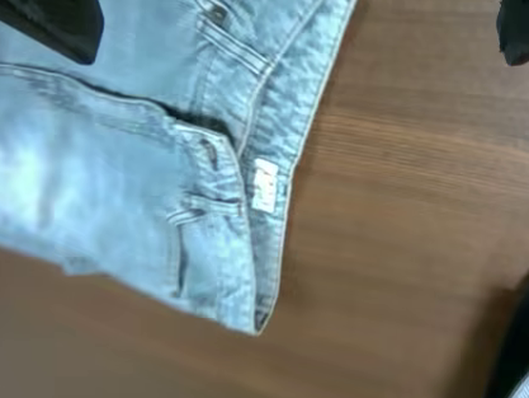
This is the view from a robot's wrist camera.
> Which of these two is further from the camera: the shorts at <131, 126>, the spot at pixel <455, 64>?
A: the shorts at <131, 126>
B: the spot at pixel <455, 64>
A
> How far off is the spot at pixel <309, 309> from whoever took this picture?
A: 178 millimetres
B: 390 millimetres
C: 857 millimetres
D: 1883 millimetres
B
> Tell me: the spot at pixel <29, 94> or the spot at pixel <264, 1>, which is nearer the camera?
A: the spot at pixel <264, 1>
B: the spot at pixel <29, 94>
A
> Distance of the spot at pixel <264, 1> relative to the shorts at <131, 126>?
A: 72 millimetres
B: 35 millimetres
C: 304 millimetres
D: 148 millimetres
D
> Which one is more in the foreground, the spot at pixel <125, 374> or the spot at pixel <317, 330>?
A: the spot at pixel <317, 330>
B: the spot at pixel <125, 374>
A
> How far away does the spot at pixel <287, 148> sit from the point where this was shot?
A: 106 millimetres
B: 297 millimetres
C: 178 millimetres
B
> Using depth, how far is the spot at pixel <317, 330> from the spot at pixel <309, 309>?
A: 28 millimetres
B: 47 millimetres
A
